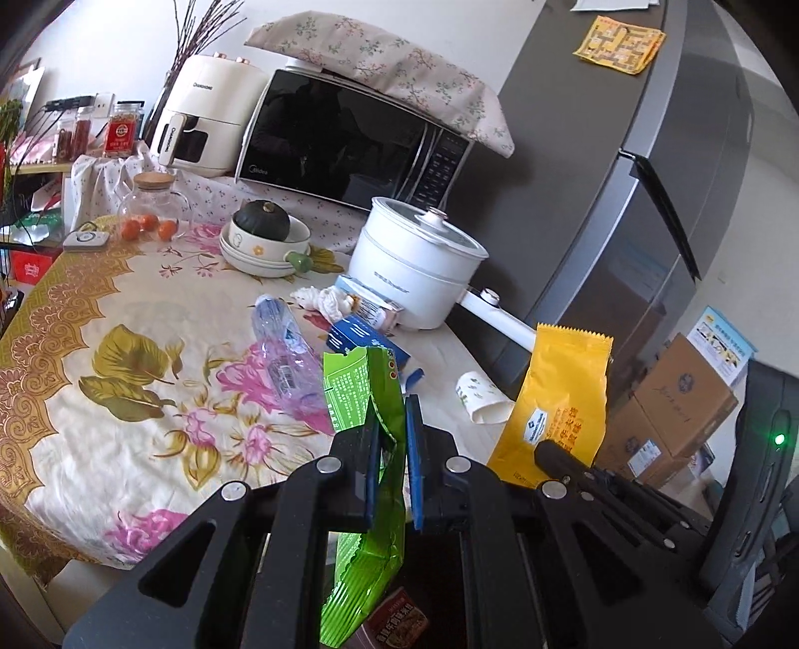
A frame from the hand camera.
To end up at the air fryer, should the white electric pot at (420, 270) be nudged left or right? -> Left.
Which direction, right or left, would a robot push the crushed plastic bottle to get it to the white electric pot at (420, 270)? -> Right.
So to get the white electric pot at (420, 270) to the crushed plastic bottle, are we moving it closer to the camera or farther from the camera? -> Closer.
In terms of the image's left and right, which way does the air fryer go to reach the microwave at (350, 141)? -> Right.
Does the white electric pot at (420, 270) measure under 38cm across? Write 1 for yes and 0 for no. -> 1
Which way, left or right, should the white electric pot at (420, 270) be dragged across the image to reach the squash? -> Left.
